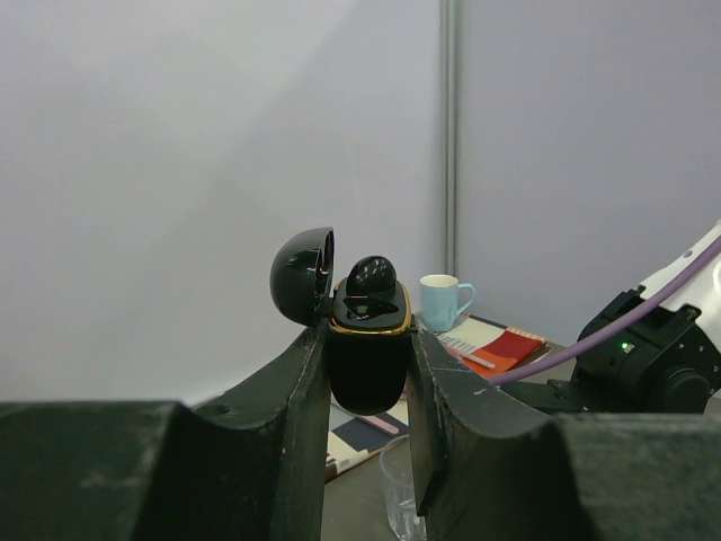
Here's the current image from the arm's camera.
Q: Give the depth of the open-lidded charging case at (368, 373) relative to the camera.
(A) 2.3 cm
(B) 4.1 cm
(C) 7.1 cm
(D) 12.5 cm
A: (D) 12.5 cm
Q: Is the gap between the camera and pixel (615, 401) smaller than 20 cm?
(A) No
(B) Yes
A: (A) No
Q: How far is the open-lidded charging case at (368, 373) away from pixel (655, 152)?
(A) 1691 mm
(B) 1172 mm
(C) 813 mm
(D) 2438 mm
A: (C) 813 mm
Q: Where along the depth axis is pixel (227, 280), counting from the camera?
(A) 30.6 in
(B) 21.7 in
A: (A) 30.6 in
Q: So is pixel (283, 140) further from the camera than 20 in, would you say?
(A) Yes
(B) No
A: (A) Yes
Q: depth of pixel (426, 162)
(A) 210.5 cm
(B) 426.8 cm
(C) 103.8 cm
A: (C) 103.8 cm
